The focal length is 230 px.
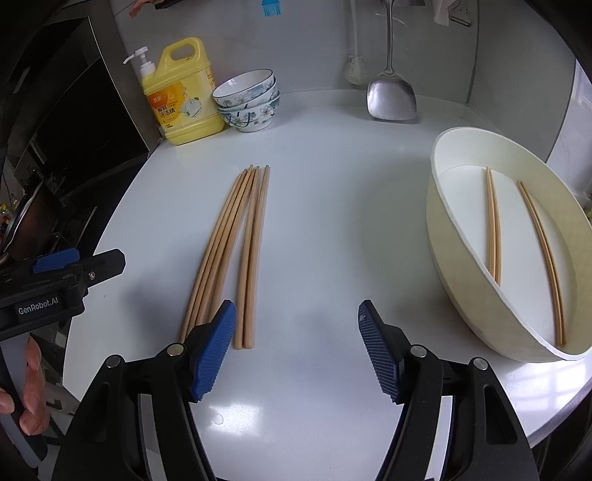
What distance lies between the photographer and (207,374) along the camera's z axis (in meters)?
0.07

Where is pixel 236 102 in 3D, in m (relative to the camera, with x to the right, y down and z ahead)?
(-0.100, -0.244, 0.305)

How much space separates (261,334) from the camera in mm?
186

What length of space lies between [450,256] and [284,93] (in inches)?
17.15

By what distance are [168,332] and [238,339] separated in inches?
3.17

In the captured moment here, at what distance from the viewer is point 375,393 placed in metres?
0.15

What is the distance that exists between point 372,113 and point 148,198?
42.4 centimetres

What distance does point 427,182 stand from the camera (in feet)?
0.84

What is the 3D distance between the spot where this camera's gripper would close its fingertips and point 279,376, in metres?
0.07

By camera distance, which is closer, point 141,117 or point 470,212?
point 470,212

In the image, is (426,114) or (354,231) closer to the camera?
(354,231)

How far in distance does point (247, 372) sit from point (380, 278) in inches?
5.63

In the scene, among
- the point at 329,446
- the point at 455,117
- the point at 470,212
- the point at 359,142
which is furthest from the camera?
the point at 455,117

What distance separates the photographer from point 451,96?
0.33m

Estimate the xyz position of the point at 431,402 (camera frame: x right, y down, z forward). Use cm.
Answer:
(4.0, 4.5, 4.8)

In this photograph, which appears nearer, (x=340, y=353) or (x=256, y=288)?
(x=340, y=353)

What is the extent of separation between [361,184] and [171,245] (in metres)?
0.25

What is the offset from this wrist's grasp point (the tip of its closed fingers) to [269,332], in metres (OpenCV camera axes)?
(-0.024, 0.033, 0.056)

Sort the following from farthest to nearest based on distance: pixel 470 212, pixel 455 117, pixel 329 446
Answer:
1. pixel 455 117
2. pixel 470 212
3. pixel 329 446

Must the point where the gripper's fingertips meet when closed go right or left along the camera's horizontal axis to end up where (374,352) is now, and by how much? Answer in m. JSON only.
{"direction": "right", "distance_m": 0.033}

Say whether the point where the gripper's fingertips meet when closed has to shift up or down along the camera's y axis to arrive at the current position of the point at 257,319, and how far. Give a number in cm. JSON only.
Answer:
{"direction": "down", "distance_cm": 2.3}

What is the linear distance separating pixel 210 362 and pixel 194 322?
0.14 m

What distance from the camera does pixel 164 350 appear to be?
0.234 feet

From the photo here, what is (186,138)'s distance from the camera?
0.39 m

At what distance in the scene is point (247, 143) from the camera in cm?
35.9

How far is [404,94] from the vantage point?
0.30 m

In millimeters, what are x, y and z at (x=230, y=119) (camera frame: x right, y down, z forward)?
(-116, -232, 338)
